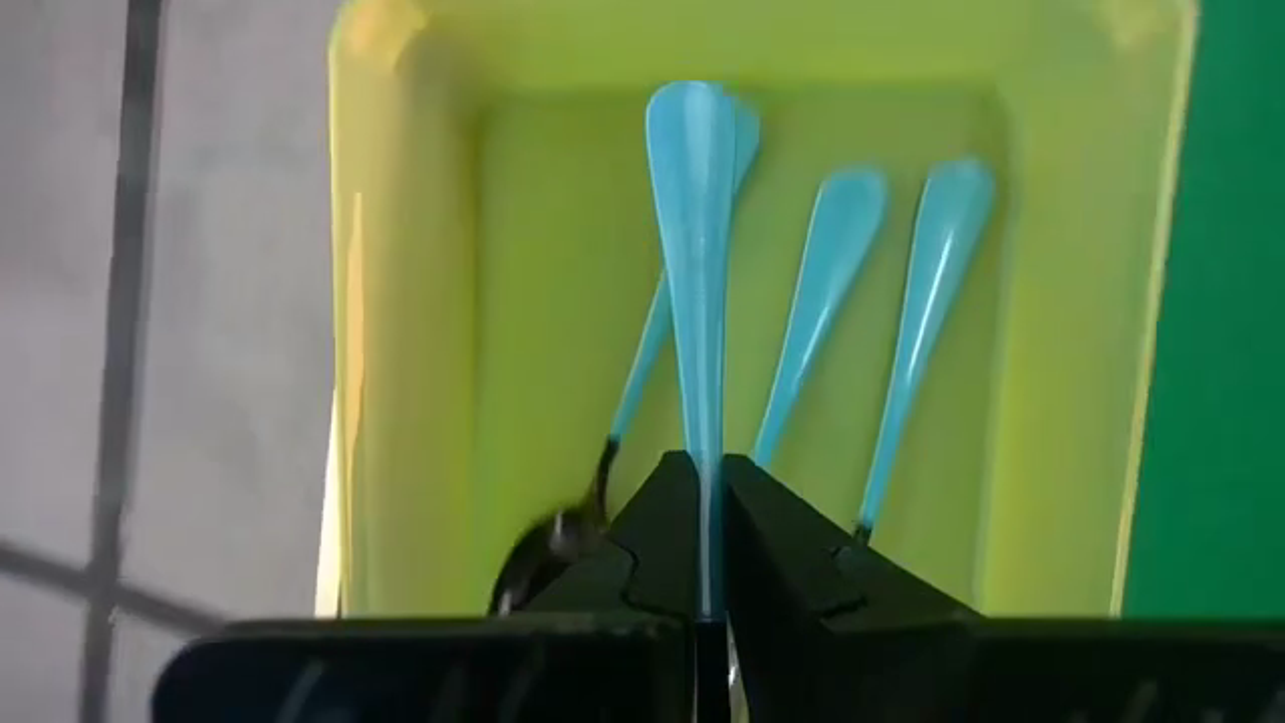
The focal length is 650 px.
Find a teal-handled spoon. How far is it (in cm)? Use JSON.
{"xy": [956, 199], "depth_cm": 18.9}
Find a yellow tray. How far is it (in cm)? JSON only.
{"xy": [496, 248], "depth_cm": 21.8}
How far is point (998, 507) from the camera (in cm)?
19.5
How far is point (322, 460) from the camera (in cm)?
119.5
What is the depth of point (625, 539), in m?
0.073
